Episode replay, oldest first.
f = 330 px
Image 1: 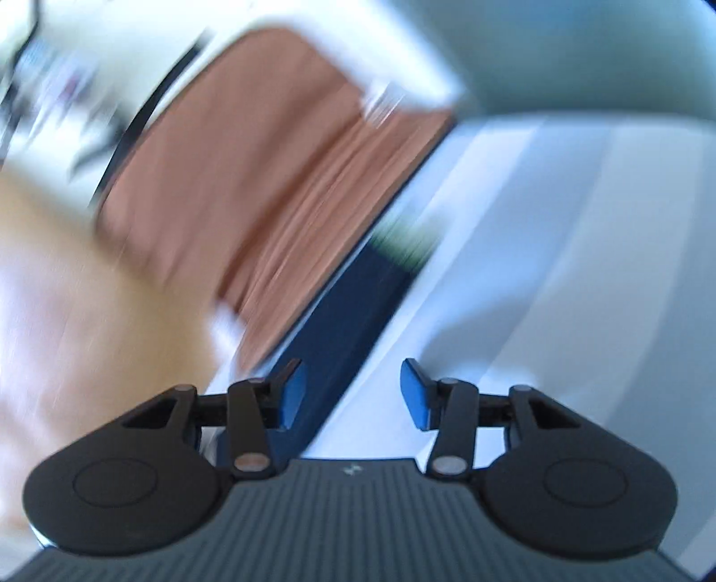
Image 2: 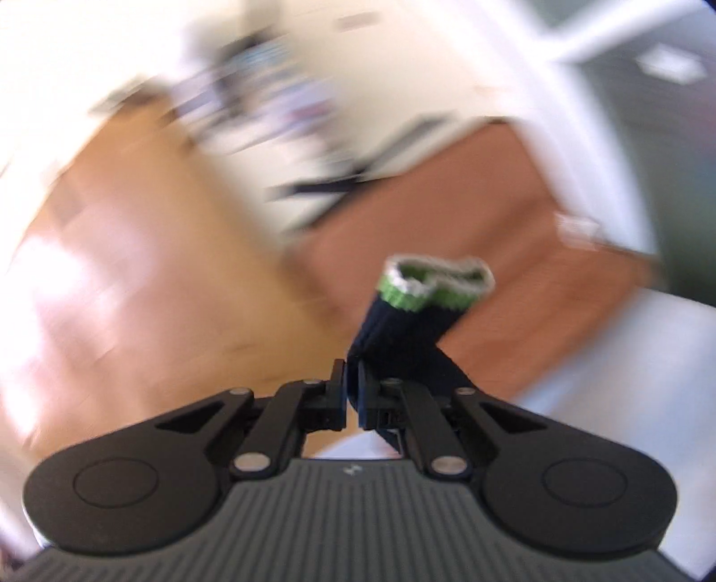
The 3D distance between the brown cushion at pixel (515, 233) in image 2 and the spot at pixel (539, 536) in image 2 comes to 15.1 in.
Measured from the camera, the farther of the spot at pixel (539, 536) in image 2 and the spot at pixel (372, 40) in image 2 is the spot at pixel (372, 40) in image 2.
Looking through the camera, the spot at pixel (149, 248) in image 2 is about 13.4 in away.
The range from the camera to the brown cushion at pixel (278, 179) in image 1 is 14.2 in.
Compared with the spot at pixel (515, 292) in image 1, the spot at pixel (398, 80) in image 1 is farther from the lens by 8.7 in.
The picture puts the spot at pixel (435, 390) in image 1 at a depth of 3.5 in.
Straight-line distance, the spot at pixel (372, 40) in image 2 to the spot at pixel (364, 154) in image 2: 6.2 in.
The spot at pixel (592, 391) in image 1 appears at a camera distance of 3.2 in.
